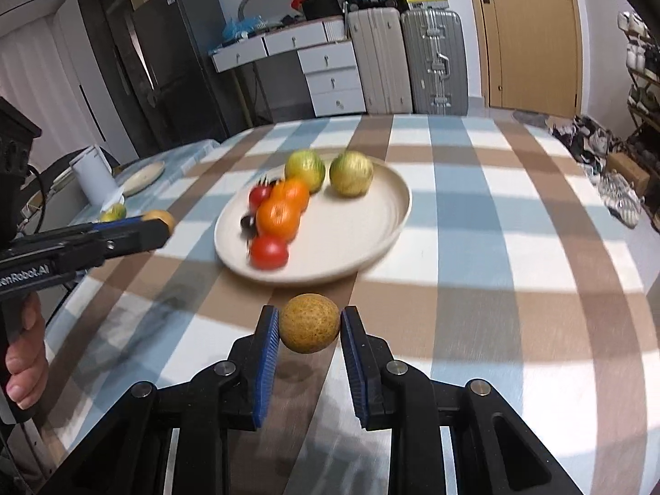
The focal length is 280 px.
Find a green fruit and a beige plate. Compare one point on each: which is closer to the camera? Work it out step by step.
Green fruit: pixel (304, 165), depth ≈ 30.3 cm
Beige plate: pixel (342, 235), depth ≈ 26.3 cm
Compare the depths: 26.3 < 30.3
Closer to the camera: beige plate
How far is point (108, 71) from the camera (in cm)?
184.0
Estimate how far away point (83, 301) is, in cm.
29.6
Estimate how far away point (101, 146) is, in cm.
252.8
